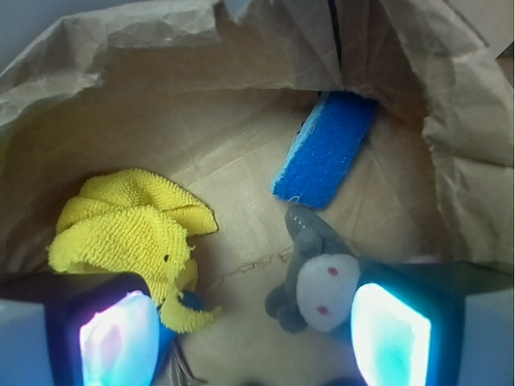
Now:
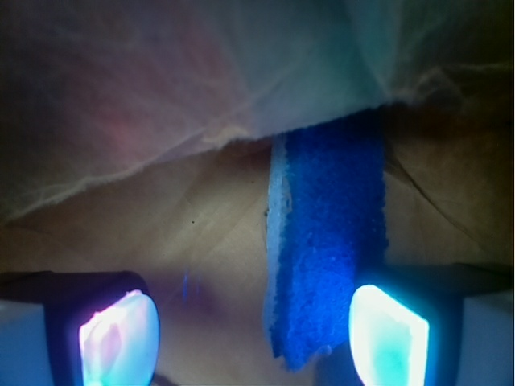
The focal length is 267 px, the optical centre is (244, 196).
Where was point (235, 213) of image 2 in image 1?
[272, 135]
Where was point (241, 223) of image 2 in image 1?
[274, 141]
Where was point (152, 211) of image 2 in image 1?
[229, 119]
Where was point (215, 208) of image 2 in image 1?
[262, 129]
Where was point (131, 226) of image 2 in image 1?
[216, 122]
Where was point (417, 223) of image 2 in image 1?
[366, 172]
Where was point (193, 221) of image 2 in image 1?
[248, 132]
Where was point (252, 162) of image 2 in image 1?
[291, 112]
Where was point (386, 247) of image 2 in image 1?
[344, 177]
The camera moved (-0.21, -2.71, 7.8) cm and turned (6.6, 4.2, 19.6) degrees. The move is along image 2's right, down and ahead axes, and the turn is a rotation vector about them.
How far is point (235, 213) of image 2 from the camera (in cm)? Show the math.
Same point in image 1: (272, 135)
Lens distortion: small
Without the rotation = (272, 135) rotated by (-6.6, -4.2, -19.6) degrees = (236, 164)
Parallax in y = 164 - 213 = -49 px
Pixels from centre = 164 - 196 = -32 px
Depth = (focal length · move down - pixels from centre · move ahead) / parallax = (267 · (-2.71) - (-32) · 7.8) / (-49) = (-723.57 - (-249.6)) / (-49) = -473.97 / (-49) = 9.7 cm
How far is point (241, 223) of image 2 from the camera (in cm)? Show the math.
Same point in image 1: (274, 141)
Lens distortion: small
Without the rotation = (274, 141) rotated by (-6.6, -4.2, -19.6) degrees = (240, 169)
Parallax in y = 169 - 223 = -54 px
Pixels from centre = 169 - 196 = -27 px
Depth = (focal length · move down - pixels from centre · move ahead) / parallax = (267 · (-2.71) - (-27) · 7.8) / (-54) = (-723.57 - (-210.6)) / (-54) = -512.97 / (-54) = 9.5 cm
